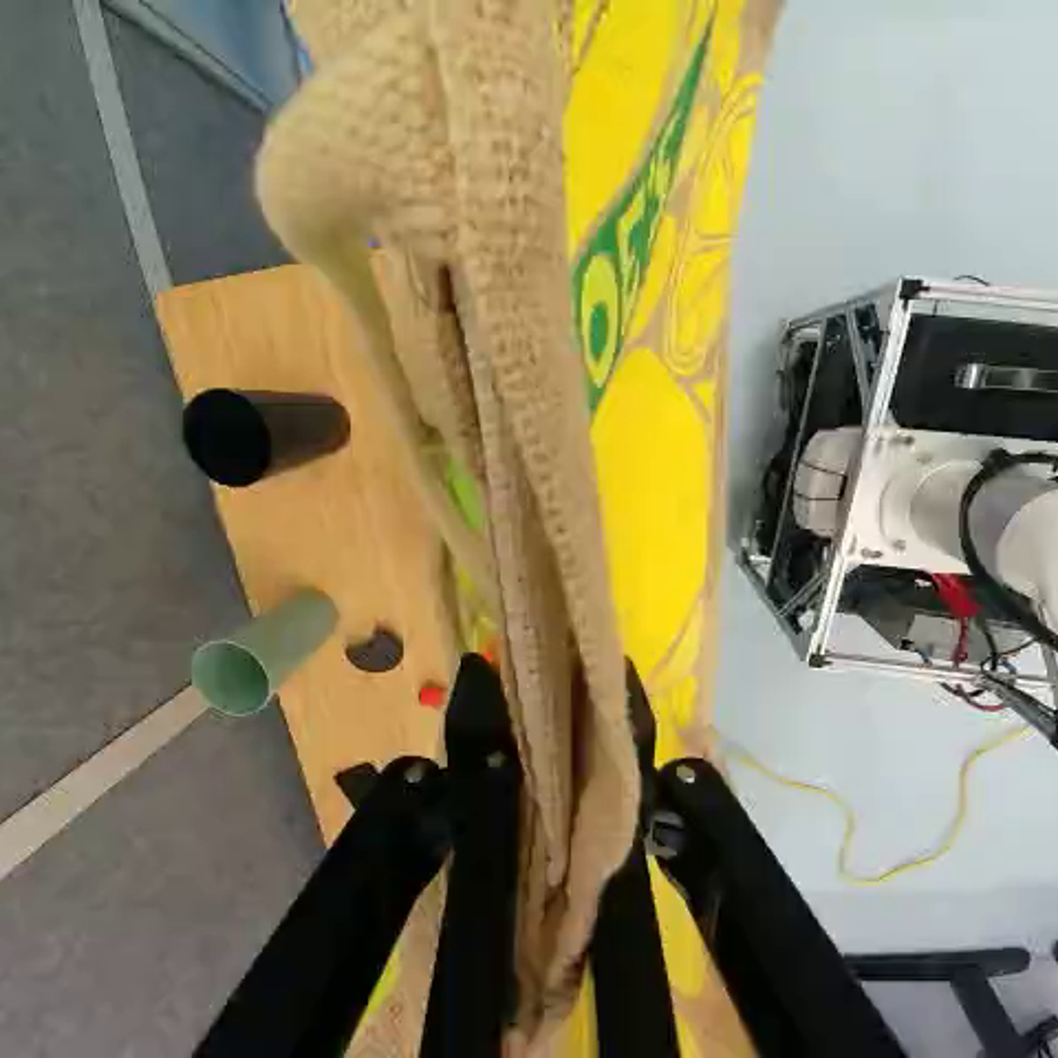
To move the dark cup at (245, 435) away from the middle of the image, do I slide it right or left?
left
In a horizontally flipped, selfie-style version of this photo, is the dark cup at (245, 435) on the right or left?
right
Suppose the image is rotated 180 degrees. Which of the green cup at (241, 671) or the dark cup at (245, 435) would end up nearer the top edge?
the green cup
